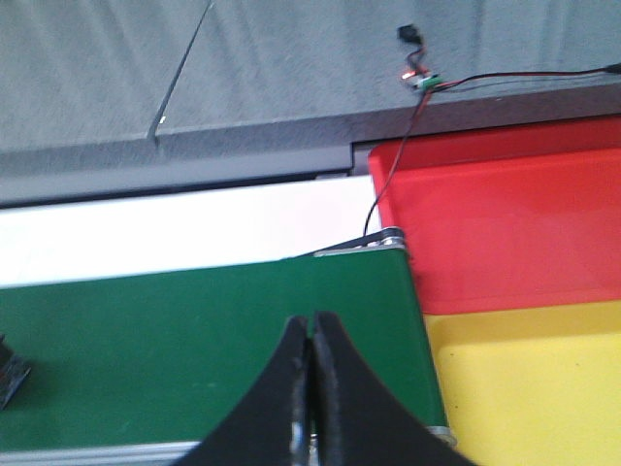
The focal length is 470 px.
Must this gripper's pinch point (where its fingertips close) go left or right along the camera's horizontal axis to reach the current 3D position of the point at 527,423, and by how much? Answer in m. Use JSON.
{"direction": "right", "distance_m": 0.153}

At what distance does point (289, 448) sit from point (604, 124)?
0.59 metres

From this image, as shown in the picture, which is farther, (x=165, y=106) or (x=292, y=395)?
(x=165, y=106)

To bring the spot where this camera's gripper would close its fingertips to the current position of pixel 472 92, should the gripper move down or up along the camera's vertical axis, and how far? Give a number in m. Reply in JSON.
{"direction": "up", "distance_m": 0.170}

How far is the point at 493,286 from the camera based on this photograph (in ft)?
1.42

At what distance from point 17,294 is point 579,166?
1.900 ft

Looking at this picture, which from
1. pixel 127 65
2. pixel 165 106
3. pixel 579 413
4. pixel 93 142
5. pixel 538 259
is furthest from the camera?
pixel 127 65

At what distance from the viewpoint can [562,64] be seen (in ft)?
1.74

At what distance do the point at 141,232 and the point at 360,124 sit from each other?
0.28 metres

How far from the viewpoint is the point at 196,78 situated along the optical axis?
0.63 meters

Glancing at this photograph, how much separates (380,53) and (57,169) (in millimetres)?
418

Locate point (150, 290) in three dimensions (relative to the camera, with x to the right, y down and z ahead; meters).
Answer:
(-0.134, 0.056, 0.393)

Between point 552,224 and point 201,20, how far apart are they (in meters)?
0.62

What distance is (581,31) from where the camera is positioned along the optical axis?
58.4cm

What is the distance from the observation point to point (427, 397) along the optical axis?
0.979ft

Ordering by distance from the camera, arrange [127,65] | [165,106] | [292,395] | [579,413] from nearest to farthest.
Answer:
[292,395], [579,413], [165,106], [127,65]

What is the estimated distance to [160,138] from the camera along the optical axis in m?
0.54

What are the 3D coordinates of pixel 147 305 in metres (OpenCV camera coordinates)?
(-0.134, 0.066, 0.383)

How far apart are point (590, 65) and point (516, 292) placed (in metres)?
0.28

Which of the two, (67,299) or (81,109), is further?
(81,109)

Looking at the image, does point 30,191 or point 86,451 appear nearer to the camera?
point 86,451

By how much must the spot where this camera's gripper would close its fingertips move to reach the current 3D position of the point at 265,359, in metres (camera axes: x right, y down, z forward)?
(-0.035, 0.065, 0.218)

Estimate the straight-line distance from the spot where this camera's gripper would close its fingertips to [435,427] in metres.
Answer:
0.20

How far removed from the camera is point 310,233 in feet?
1.70

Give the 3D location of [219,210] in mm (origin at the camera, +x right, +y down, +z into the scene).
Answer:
(-112, -15, 566)

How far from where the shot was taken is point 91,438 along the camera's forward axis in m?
0.31

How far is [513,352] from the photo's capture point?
38.5 cm
